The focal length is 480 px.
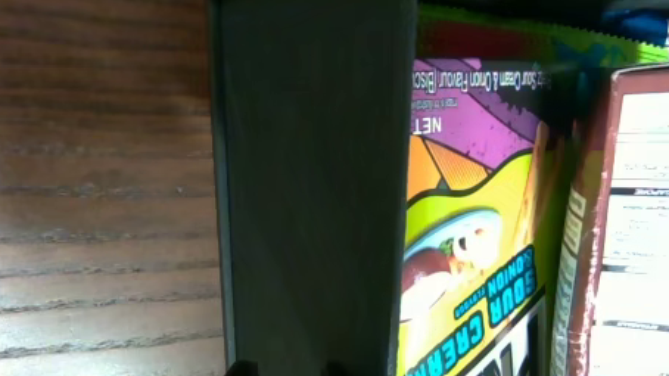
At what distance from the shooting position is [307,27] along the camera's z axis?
0.090 m

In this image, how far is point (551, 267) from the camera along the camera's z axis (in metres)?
0.143

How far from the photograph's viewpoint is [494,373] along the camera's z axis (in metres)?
0.127

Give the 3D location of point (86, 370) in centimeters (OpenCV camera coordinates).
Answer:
(-7.3, 5.4, 13.1)

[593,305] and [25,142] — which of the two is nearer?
[25,142]

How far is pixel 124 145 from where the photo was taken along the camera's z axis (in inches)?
4.93

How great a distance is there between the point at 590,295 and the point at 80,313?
0.142 meters

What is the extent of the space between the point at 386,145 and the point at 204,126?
0.077 m

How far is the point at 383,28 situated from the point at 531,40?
10.0 centimetres

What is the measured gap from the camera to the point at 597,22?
0.557 ft

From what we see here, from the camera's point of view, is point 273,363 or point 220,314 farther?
point 220,314

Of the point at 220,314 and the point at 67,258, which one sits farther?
the point at 220,314

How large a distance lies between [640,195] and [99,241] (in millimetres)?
144

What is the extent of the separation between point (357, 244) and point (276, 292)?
0.133 feet

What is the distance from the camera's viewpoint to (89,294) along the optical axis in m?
0.128

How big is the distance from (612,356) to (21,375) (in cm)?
16.4

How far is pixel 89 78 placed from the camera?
0.118 m

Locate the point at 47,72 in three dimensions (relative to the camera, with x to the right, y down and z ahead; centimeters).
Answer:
(-7.1, -2.8, 11.3)

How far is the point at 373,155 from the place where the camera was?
0.077 metres

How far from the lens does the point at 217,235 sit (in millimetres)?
144

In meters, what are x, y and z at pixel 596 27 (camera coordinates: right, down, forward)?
(0.086, -0.053, 0.171)
